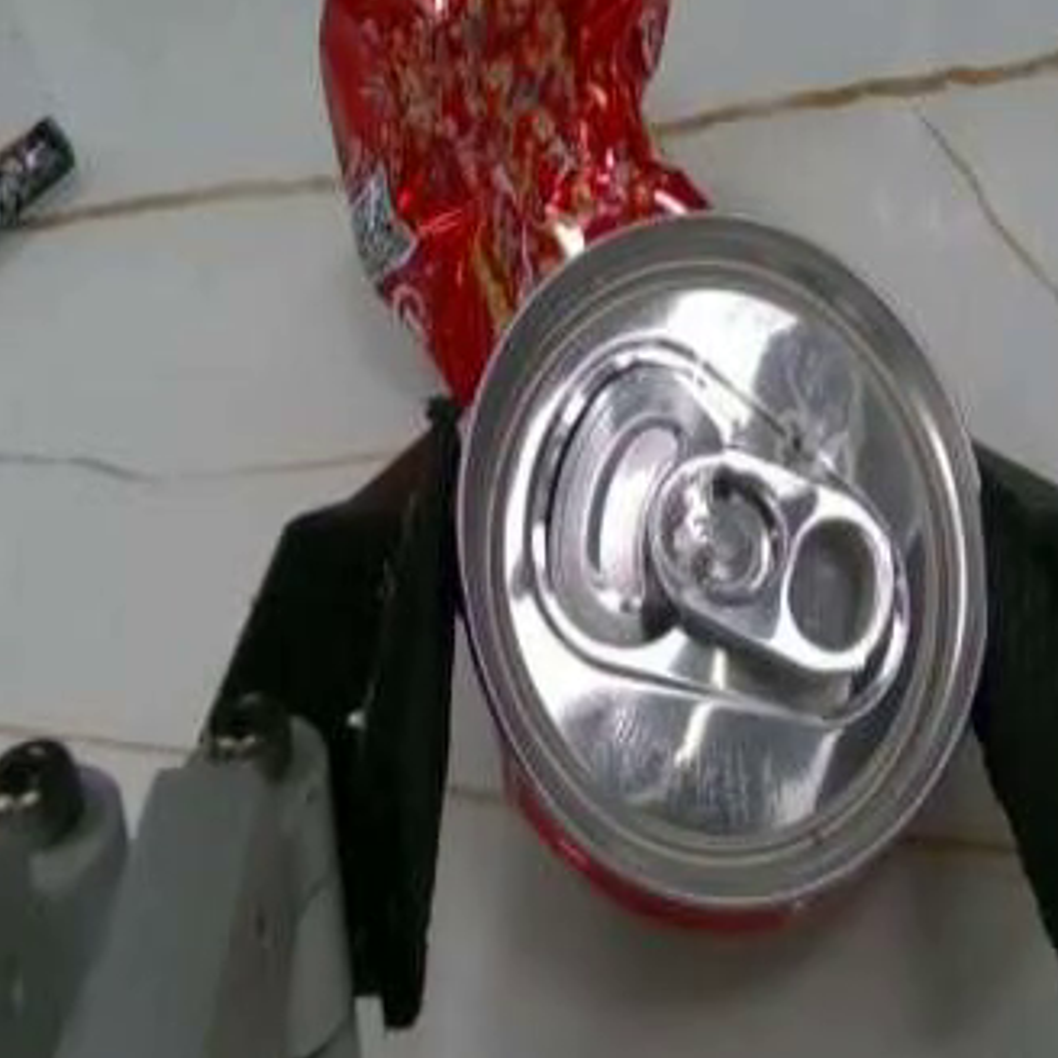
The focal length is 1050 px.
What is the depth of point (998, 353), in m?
0.151
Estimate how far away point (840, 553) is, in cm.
10.8
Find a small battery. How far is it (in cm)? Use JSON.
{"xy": [27, 169], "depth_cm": 22.9}
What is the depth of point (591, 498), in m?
0.111
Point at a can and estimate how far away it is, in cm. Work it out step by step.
Location: (714, 514)
Endpoints: (466, 593), (983, 544)
Apparent span = sqrt((983 - 466)^2 + (593 - 544)^2) = 519 px
Actual span: about 5.4 cm
Distance from the camera = focal length * actual span / apparent span = 1050 * 5.4 / 519 = 10.9 cm
